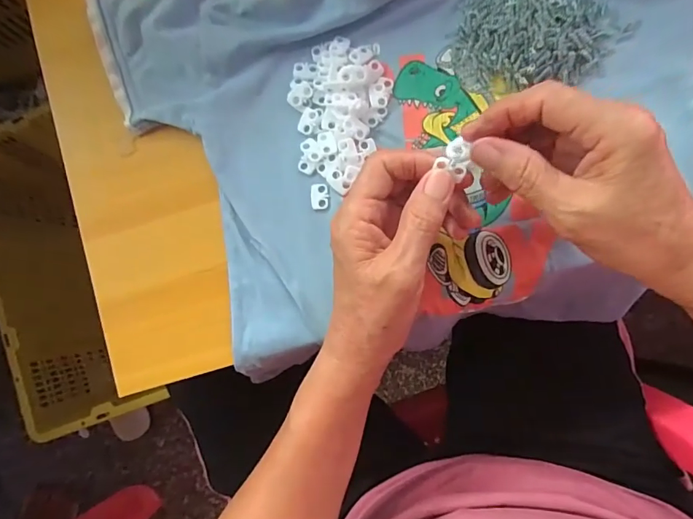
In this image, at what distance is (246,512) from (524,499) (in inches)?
7.77

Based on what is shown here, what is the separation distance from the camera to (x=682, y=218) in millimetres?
206

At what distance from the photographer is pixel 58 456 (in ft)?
2.881

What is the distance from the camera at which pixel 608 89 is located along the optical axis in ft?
0.996

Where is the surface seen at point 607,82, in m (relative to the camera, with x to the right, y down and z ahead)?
(0.181, -0.123, 0.304)

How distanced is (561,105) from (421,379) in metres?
0.674

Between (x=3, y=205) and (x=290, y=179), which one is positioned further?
(x=3, y=205)

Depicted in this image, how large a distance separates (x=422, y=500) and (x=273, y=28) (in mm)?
374

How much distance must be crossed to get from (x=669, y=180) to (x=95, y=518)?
91.6 cm

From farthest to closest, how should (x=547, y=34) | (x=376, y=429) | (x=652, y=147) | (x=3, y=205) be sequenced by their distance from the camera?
1. (x=3, y=205)
2. (x=376, y=429)
3. (x=547, y=34)
4. (x=652, y=147)

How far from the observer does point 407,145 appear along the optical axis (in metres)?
0.315

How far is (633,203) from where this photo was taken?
0.685 ft

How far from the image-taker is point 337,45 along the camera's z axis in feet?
1.045

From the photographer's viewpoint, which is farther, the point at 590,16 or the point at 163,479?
the point at 163,479

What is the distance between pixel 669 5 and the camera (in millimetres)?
302

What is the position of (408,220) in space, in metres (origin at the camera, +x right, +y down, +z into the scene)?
(0.034, -0.021, 0.239)

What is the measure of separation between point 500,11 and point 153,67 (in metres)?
0.256

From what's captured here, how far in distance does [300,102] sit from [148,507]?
80.3 cm

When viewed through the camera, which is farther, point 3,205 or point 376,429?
point 3,205

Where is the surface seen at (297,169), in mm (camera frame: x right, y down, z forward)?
(-36, -66, 319)

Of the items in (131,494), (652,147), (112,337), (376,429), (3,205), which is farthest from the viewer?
(131,494)

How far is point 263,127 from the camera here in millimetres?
323

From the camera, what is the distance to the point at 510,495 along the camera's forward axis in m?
0.321
